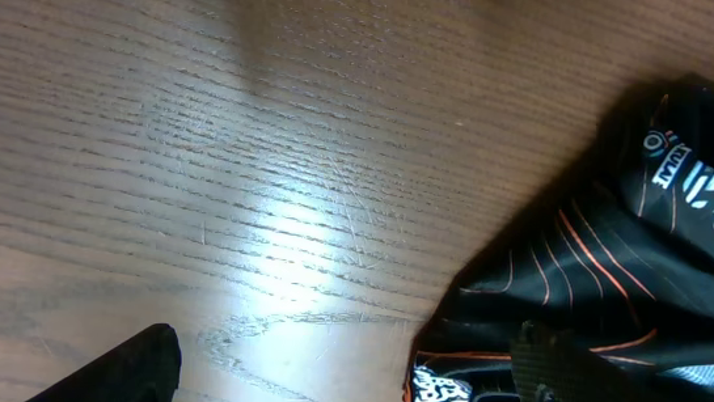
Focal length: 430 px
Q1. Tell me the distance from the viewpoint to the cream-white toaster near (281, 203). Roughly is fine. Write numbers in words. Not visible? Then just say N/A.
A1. N/A

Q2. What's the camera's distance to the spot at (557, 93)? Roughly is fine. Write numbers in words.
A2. One hundred fifty-nine millimetres.

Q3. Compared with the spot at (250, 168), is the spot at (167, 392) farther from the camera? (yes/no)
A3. No.

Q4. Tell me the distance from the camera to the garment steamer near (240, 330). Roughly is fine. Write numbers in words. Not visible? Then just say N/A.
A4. N/A

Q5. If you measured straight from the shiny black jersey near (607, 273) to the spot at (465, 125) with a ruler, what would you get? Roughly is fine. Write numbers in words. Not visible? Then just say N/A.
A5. Eighty-two millimetres.

